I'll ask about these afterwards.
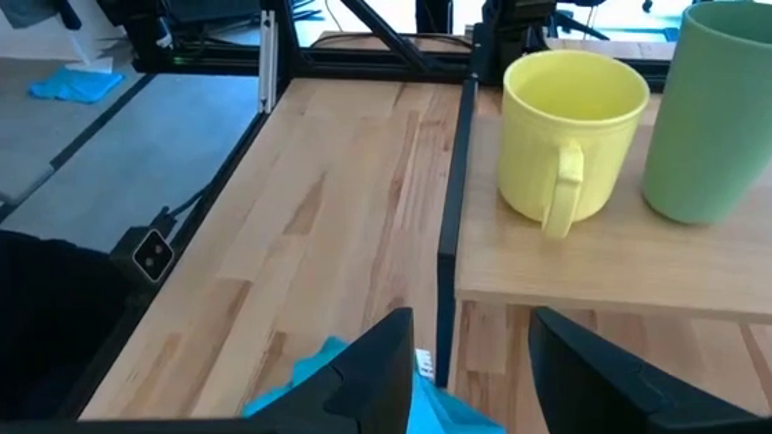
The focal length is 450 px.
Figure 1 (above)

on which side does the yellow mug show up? right
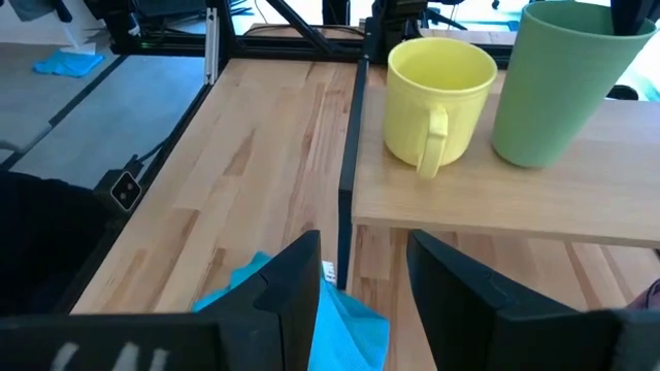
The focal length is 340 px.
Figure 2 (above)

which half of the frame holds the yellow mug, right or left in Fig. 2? right
